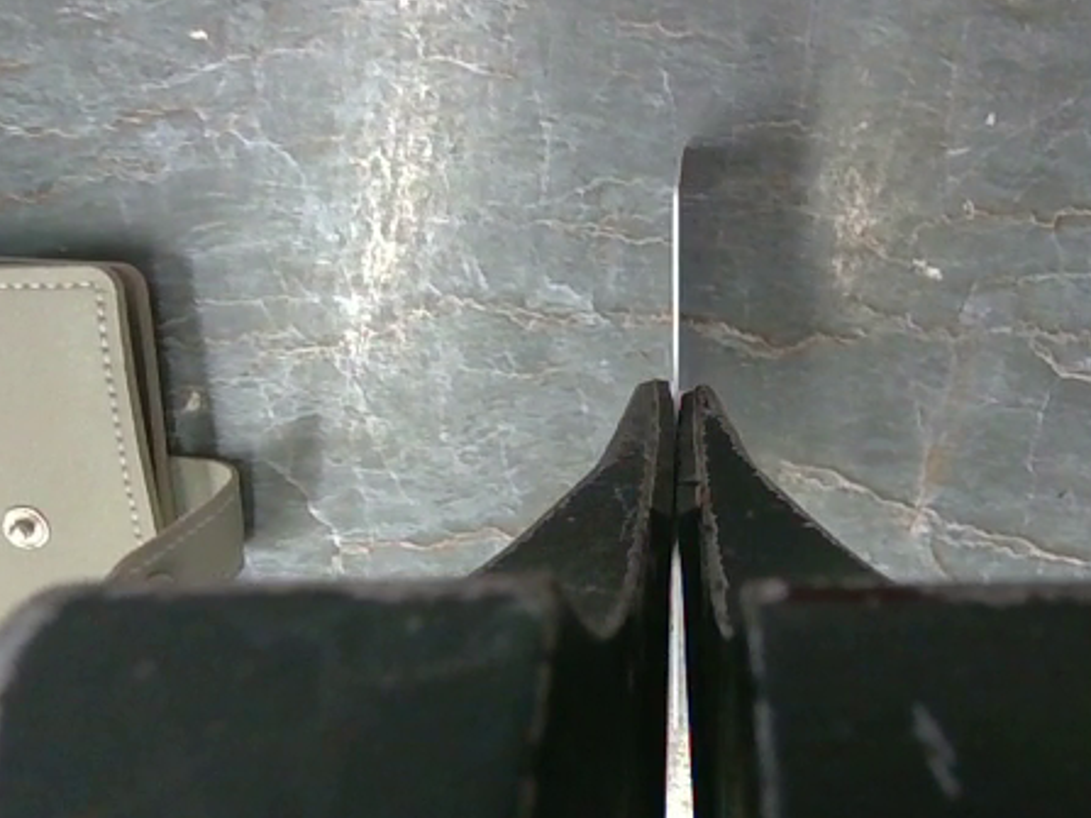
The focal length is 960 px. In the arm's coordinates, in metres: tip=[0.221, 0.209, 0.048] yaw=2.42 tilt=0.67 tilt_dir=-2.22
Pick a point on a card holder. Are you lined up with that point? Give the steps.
Card holder: at (50, 482)
Going straight down, the gripper lands at: (687, 341)
Error right in the image ≈ -0.122 m
Error up in the image ≈ -0.025 m
Image right, in the arm's axes = (cos(yaw), sin(yaw)) = (cos(2.42), sin(2.42)) = (-0.751, 0.661)
Image up, in the arm's axes = (-sin(yaw), cos(yaw)) = (-0.661, -0.751)
Move = error right × image right + error up × image up = -0.122 × (-0.751, 0.661) + (-0.025) × (-0.661, -0.751) = (0.108, -0.062) m
Target = tip + move = (0.221, 0.209) + (0.108, -0.062) = (0.329, 0.147) m
Distance to move = √(0.108² + (-0.062)²) = 0.125 m
Lined up (within 0.02 m)? 0.125 ≥ 0.02, so no
